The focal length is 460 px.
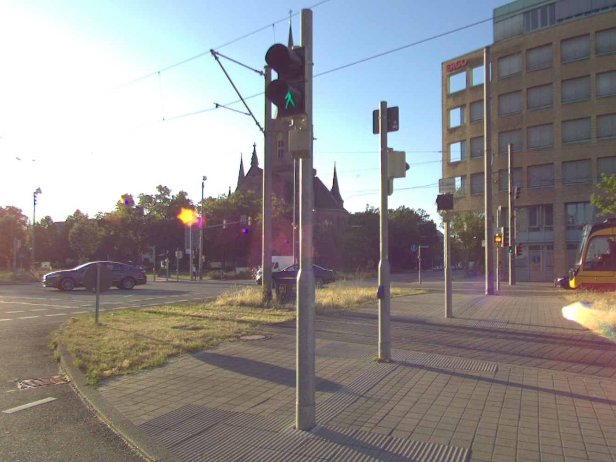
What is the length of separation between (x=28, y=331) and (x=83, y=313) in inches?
138

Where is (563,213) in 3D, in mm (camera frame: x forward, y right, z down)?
(39034, 22181, -1452)

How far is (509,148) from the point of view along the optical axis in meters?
42.7

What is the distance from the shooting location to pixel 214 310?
1358 centimetres

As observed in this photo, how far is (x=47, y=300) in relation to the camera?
709 inches

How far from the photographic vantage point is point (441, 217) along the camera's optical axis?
57463 mm

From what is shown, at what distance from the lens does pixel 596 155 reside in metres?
37.8

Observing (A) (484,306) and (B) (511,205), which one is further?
(B) (511,205)

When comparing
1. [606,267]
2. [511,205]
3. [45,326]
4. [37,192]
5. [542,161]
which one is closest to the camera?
[45,326]

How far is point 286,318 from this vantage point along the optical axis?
1093 centimetres

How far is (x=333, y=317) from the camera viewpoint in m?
11.3

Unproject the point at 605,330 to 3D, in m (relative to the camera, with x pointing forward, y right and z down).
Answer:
(8.29, 5.55, 1.80)

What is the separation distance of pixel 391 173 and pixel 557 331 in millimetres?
4778

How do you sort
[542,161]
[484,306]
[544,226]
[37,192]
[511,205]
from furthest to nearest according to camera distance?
1. [37,192]
2. [544,226]
3. [542,161]
4. [511,205]
5. [484,306]

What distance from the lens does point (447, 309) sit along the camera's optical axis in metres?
12.5

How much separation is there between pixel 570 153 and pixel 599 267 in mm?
22726

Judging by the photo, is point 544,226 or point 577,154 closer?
point 577,154

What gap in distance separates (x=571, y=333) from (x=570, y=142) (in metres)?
36.8

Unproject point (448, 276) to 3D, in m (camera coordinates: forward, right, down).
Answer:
(46.68, 14.51, 4.57)

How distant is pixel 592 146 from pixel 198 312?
38062 mm

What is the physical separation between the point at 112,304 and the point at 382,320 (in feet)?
33.4

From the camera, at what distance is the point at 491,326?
9.13m

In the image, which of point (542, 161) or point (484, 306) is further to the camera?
point (542, 161)
